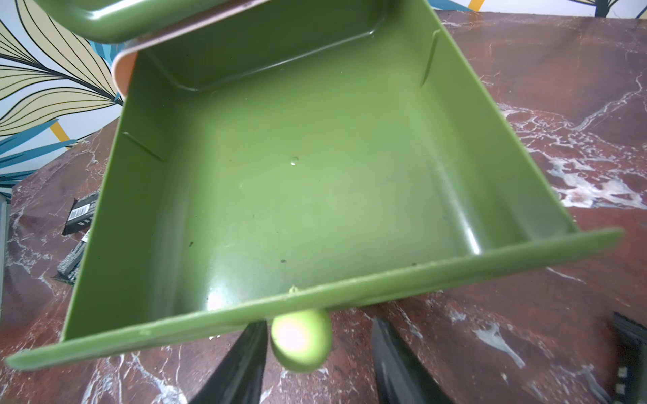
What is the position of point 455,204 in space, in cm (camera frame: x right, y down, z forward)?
(7.3, 0.2, 12.1)

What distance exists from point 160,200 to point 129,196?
18 mm

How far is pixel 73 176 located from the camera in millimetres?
378

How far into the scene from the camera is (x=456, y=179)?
12.2 cm

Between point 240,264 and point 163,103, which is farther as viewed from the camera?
point 163,103

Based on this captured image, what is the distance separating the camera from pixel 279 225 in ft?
0.455

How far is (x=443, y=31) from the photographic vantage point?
0.373 ft

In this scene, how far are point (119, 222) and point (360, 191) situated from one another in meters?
0.135

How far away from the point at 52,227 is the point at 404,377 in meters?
0.464

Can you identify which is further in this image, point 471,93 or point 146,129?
point 146,129

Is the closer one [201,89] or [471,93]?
[471,93]

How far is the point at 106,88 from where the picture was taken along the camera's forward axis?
48.5cm

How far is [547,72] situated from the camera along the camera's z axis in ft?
0.826

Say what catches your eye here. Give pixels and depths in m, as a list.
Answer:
- round pale green knob [301,344]: 0.077 m

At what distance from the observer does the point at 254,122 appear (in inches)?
6.78

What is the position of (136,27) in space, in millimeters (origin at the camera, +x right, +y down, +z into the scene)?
(-97, -86, 121)

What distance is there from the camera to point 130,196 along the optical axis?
133mm

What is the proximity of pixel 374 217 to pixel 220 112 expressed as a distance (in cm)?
14.4
